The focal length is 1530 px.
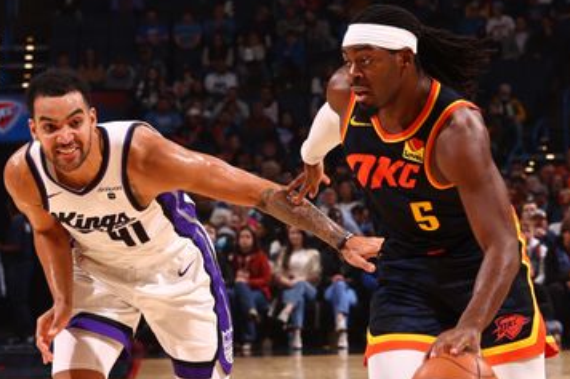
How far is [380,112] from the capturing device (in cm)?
508

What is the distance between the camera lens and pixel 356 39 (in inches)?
194

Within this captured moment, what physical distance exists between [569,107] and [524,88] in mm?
809

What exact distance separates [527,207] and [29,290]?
5727 mm

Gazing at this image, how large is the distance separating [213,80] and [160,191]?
16556mm

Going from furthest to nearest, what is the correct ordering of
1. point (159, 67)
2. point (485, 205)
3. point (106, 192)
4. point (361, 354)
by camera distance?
1. point (159, 67)
2. point (361, 354)
3. point (106, 192)
4. point (485, 205)

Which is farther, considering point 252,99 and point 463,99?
point 252,99

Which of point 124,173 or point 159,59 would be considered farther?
point 159,59

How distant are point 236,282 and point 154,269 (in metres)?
10.2

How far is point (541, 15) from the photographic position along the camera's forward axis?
23.9 meters

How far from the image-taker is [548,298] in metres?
15.6

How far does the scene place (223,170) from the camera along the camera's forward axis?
5436 mm

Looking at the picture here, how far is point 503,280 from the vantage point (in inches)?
177

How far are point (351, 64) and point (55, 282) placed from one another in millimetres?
1487

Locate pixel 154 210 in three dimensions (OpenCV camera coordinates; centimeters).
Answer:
(-48, 8, 570)

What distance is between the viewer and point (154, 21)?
2320cm

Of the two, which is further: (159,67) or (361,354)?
(159,67)

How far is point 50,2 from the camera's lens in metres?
24.9

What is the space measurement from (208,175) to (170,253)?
1.73 feet

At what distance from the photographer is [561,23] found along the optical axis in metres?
23.8

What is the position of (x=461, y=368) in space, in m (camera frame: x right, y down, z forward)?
(0.52, 0.53, 4.49)

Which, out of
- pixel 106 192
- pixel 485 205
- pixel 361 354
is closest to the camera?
pixel 485 205

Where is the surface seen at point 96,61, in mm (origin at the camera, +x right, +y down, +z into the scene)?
(-2732, -1861, 22729)
